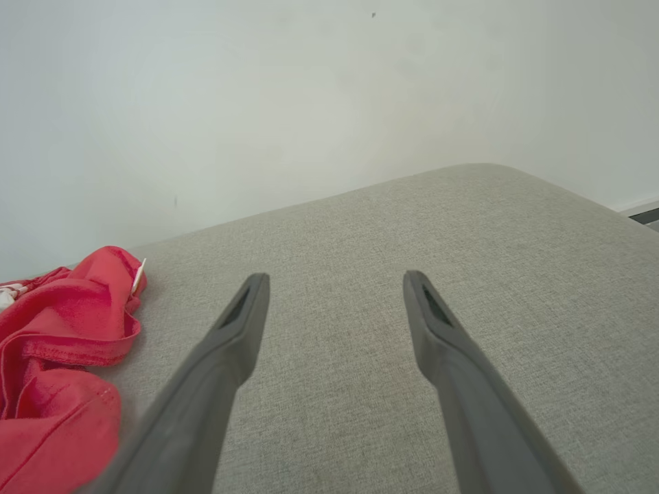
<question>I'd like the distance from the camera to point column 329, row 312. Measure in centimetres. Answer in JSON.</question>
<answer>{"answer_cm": 23.9}</answer>
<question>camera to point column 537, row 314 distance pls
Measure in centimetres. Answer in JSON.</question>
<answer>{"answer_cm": 20.5}</answer>
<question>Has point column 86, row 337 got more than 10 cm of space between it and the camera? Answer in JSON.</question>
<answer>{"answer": true}</answer>
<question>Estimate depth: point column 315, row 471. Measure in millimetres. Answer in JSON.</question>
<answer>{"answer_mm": 159}</answer>
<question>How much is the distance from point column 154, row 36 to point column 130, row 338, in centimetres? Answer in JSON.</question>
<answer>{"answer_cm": 42.0}</answer>
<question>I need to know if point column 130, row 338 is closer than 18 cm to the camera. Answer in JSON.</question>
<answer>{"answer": false}</answer>
